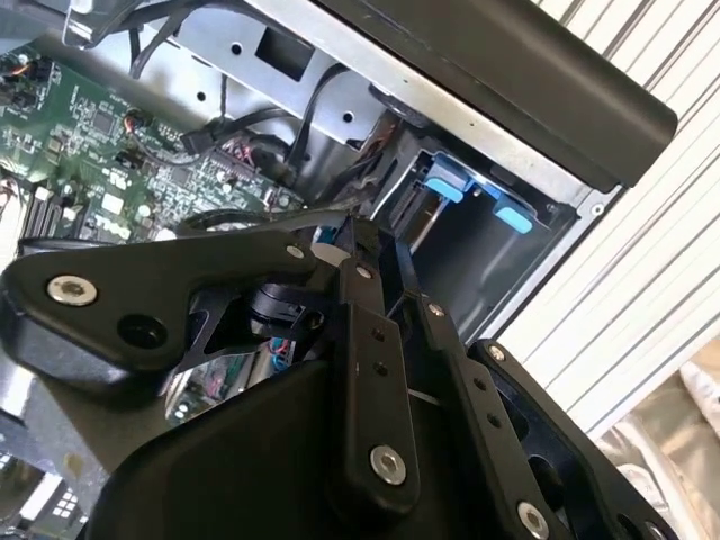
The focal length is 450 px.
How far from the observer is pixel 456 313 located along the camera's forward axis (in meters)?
0.236

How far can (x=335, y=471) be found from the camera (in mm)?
63

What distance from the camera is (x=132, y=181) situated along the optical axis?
315mm

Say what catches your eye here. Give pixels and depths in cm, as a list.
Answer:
- table [665, 249]: 36.6 cm

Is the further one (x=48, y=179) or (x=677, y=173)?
(x=677, y=173)

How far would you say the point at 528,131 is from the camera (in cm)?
15.8

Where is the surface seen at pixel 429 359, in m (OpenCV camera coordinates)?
(0.016, 0.021, 0.104)

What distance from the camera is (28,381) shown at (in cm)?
6.3

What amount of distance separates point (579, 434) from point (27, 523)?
397mm

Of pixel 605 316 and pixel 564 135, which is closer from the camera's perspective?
pixel 564 135

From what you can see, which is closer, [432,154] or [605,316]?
[432,154]

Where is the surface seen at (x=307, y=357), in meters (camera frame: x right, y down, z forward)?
(-0.011, 0.020, 0.100)

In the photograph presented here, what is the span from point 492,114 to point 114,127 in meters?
0.260

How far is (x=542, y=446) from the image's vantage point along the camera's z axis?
0.319ft

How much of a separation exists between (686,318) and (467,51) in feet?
1.253

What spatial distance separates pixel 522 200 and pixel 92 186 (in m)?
0.292

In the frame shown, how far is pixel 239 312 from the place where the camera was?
10.3 centimetres

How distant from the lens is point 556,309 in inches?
15.45
